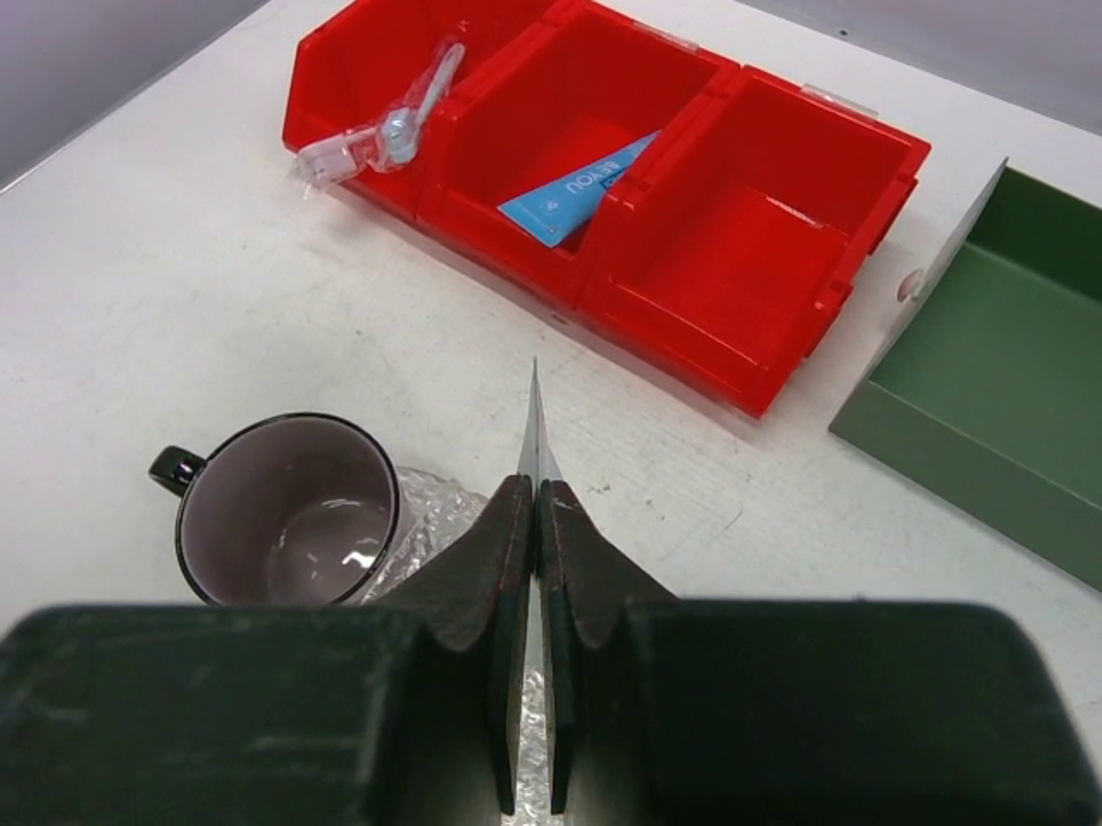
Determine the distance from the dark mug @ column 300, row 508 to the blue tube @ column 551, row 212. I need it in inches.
The straight-line distance between the dark mug @ column 300, row 508 and the blue tube @ column 551, row 212 is 8.5 in.
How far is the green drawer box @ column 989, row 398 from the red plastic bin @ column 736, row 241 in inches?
Measured point to point, the green drawer box @ column 989, row 398 and the red plastic bin @ column 736, row 241 are 6.9 in apart.
